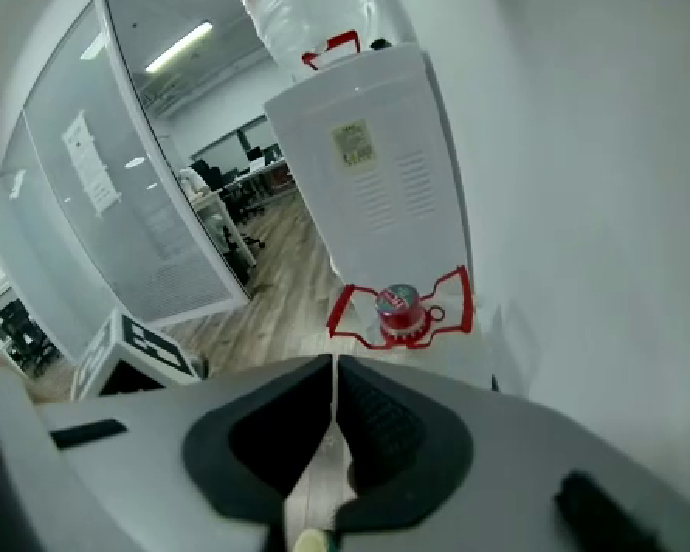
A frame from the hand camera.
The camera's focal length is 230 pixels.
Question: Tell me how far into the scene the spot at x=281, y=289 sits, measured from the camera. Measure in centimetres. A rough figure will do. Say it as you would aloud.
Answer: one hundred fifty-seven centimetres

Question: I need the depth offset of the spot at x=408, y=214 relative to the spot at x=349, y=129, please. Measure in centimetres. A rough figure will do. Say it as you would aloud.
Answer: nine centimetres

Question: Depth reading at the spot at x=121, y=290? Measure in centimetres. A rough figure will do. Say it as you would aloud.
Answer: one hundred fifty-eight centimetres

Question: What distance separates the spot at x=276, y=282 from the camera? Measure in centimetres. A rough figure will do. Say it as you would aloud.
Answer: one hundred sixty-six centimetres

